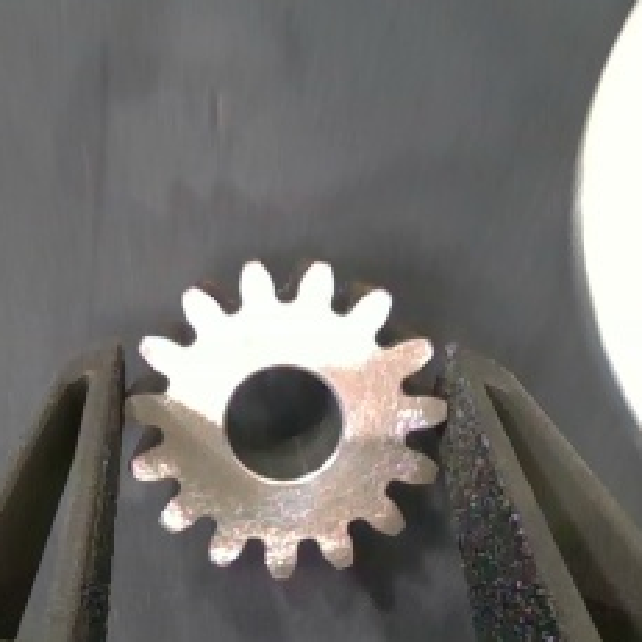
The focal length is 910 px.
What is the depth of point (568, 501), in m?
0.097
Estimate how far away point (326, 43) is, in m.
0.156
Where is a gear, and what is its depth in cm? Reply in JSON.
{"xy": [298, 509], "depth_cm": 13.3}
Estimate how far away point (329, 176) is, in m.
0.158
